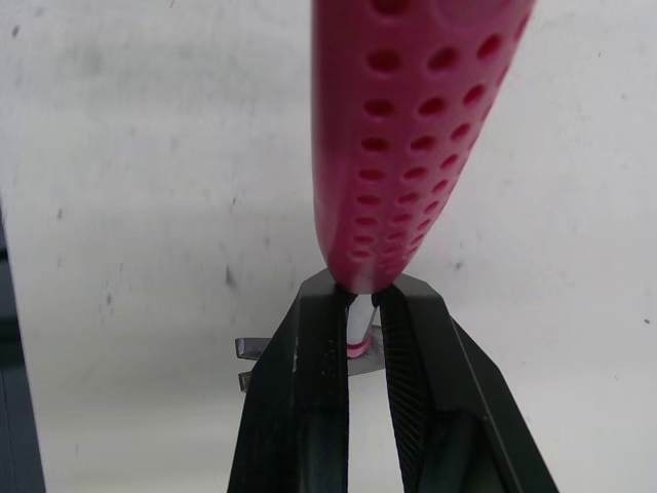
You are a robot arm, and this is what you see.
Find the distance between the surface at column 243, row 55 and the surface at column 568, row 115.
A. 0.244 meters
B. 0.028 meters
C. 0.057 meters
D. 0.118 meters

D. 0.118 meters

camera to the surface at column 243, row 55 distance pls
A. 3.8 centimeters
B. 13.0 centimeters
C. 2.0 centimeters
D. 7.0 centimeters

B. 13.0 centimeters

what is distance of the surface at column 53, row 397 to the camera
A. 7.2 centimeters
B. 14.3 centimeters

B. 14.3 centimeters

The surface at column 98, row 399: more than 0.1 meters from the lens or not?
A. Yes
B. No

A. Yes

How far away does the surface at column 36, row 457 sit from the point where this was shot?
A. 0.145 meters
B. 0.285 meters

A. 0.145 meters

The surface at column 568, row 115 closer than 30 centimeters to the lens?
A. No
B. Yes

B. Yes

